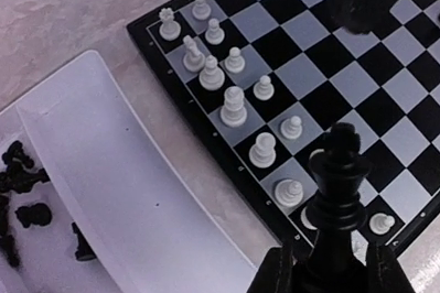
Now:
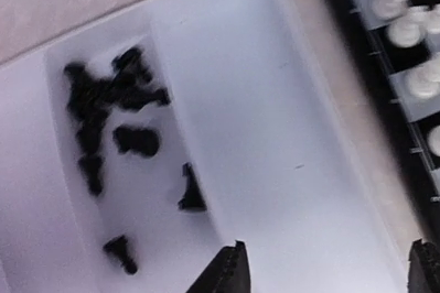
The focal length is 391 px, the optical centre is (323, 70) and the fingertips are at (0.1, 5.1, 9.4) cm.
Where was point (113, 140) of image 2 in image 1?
[18, 218]
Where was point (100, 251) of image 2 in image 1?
out of view
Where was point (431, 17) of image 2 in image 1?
[230, 60]
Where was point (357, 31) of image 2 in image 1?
[177, 86]
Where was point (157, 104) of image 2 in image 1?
[41, 182]
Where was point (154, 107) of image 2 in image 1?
[40, 184]
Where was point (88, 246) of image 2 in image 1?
out of view
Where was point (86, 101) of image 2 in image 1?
out of view
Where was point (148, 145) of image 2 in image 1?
[43, 216]
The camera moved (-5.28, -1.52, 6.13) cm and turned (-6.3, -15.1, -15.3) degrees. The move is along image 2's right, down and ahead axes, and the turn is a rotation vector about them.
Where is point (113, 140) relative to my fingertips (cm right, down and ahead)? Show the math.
Same point in image 1: (18, 218)
Lens distortion: too large to triangulate
Depth by eye ≈ 22.2 cm
Right of the camera ≈ -13.4 cm
Down from the camera ≈ 4.5 cm
Offset = (right, down, depth) - fingertips = (-13.4, 4.5, 22.2) - (0.1, 5.1, 9.4) = (-13.5, -0.6, 12.8) cm
Between the fingers? no
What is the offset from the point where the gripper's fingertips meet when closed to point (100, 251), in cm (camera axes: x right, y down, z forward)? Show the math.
Same point in image 1: out of view, so can't triangulate
Depth by eye ≈ 18.7 cm
Right of the camera ≈ -13.1 cm
Down from the camera ≈ 10.7 cm
Offset = (right, down, depth) - fingertips = (-13.1, 10.7, 18.7) - (0.1, 5.1, 9.4) = (-13.2, 5.6, 9.3) cm
Between the fingers? no
